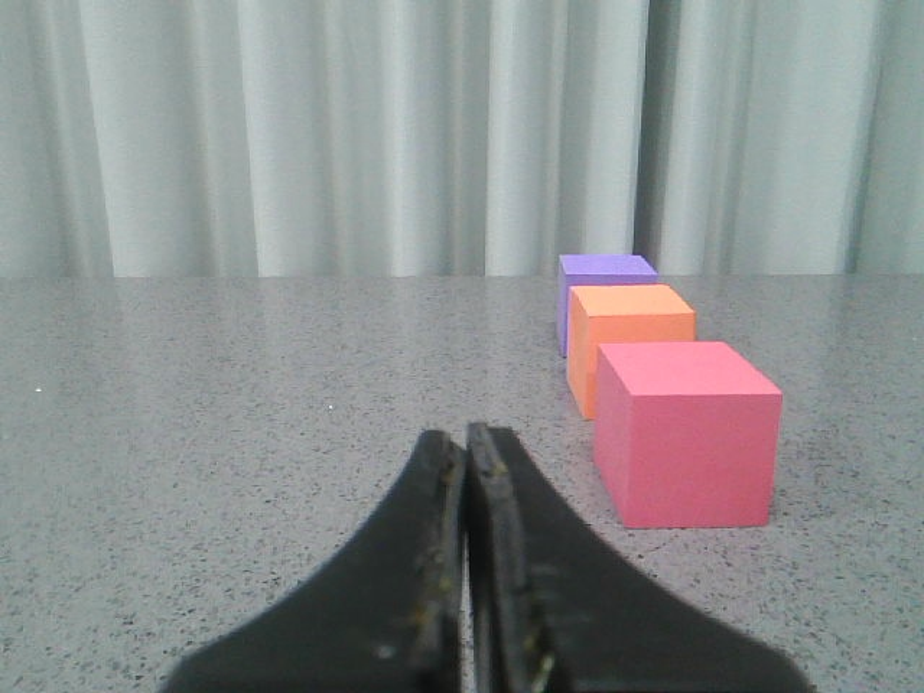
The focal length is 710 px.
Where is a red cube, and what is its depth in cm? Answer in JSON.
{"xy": [687, 415], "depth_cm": 27.6}
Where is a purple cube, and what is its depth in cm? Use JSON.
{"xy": [579, 270], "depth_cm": 47.4}
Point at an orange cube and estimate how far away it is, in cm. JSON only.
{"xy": [646, 311], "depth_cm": 37.5}
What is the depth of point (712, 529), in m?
0.291
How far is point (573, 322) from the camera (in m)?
0.415
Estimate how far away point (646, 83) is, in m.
0.685
